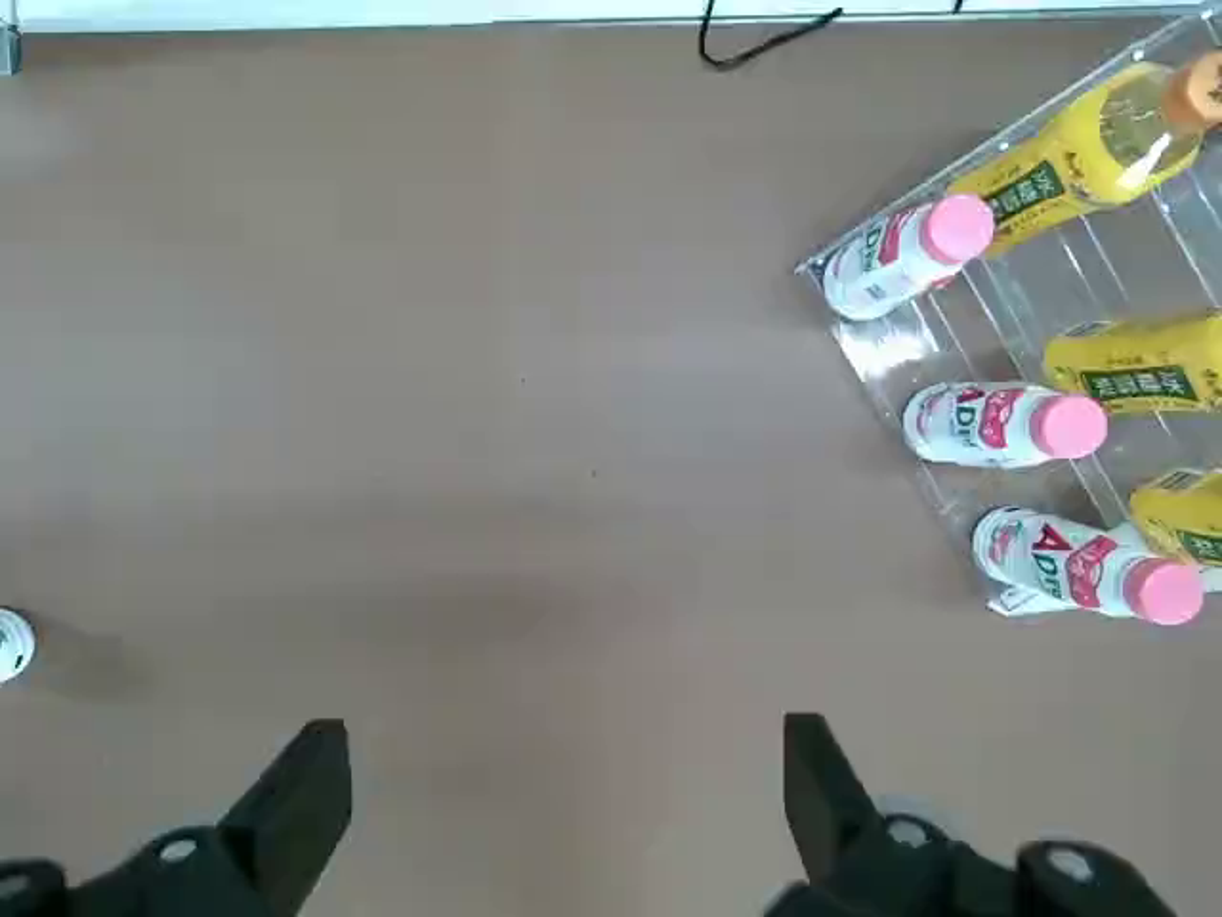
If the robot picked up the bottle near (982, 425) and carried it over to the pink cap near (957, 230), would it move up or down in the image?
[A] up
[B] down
[A] up
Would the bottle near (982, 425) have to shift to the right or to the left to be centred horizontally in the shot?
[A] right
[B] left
[B] left
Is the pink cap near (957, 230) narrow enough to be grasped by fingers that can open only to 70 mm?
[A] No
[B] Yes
[B] Yes
